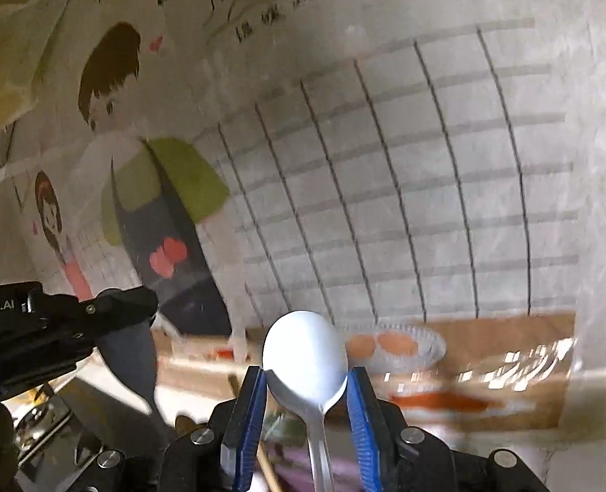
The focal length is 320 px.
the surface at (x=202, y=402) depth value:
403 millimetres
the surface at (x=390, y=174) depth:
197 millimetres
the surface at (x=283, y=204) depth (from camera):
243 millimetres
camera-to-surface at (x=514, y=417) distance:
188 millimetres
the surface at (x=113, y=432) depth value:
380 millimetres
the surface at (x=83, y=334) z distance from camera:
122 millimetres
